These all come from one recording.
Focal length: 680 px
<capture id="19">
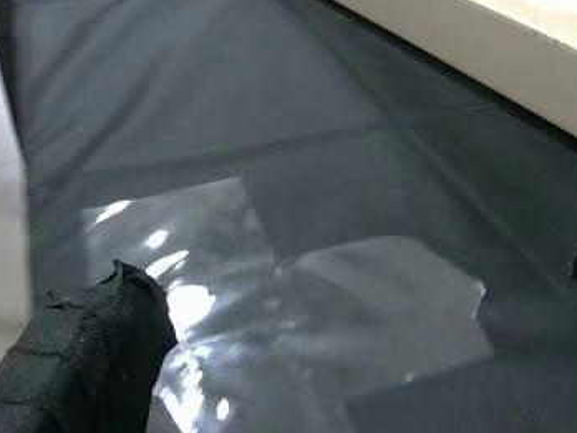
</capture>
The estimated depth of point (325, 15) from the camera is 15 in.
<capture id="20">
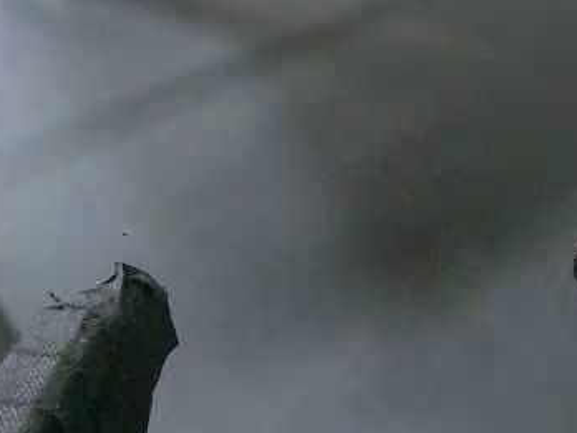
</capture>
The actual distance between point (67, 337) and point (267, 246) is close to 7 in.
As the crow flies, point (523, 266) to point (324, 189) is 4 in.
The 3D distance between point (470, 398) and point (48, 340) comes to 6 in.
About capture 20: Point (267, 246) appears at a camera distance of 10 in.
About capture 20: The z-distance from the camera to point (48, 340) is 3 in.
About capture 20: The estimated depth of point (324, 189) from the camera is 11 in.
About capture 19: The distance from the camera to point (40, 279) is 9 in.
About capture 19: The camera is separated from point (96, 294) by 4 in.
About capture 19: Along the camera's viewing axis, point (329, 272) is 8 in out.
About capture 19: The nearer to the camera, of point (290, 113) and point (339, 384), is point (339, 384).
